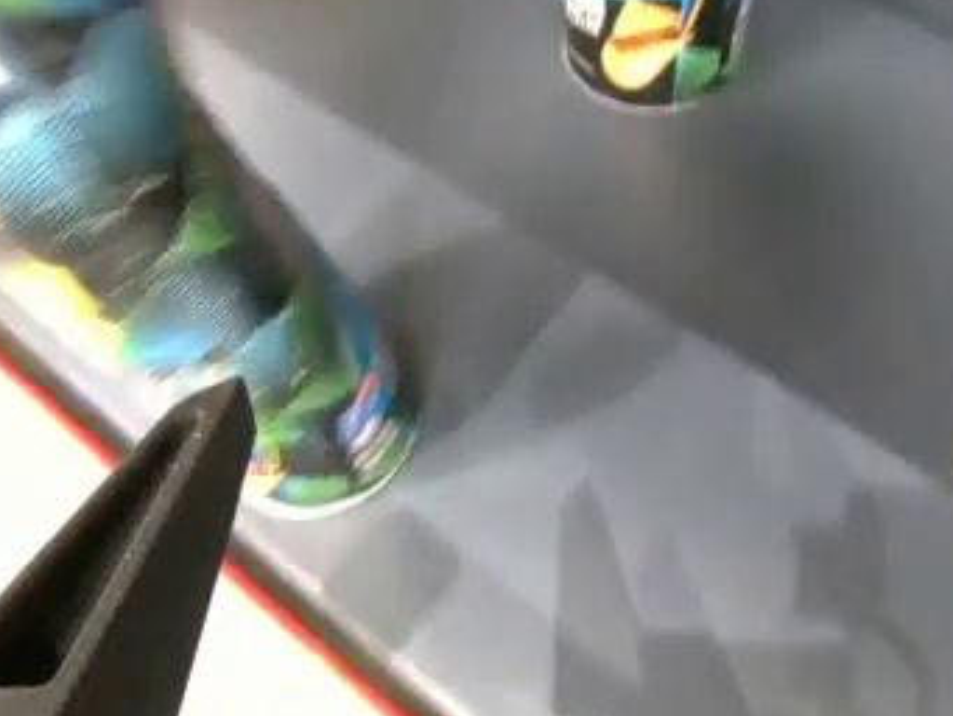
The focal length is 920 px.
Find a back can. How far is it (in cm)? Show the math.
Pixel: (652, 6)
Edges: (565, 23), (741, 23)
Size in the image = 741 - 565 = 176 px
Physical size ≈ 6.1 cm
Depth = focal length × physical size / size in the image = 920 × 6.1 / 176 = 31.9 cm
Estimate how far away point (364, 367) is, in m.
0.274
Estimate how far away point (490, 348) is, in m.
0.311
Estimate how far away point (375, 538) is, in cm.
28.7
